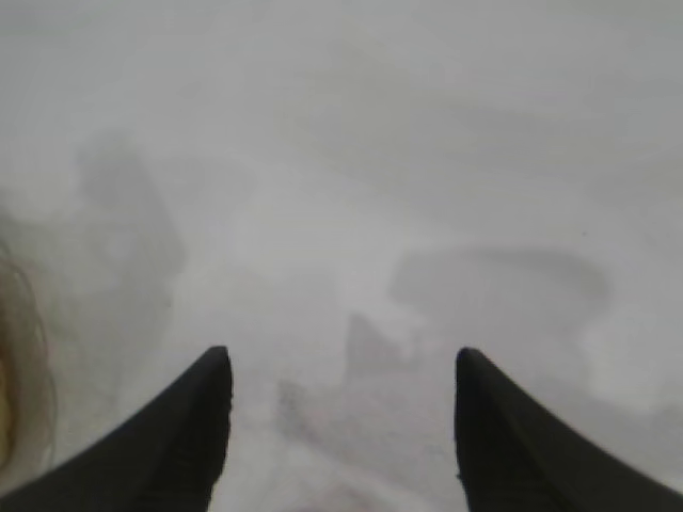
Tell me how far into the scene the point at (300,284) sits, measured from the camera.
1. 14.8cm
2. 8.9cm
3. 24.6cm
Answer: 3.
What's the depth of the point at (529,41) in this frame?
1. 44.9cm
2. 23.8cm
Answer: 2.
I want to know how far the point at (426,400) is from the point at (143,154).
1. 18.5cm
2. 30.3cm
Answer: 1.
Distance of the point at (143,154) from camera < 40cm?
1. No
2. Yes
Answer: 2.
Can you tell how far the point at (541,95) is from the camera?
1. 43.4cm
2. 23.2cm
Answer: 2.
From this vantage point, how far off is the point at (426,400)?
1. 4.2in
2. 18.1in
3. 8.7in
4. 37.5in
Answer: 3.
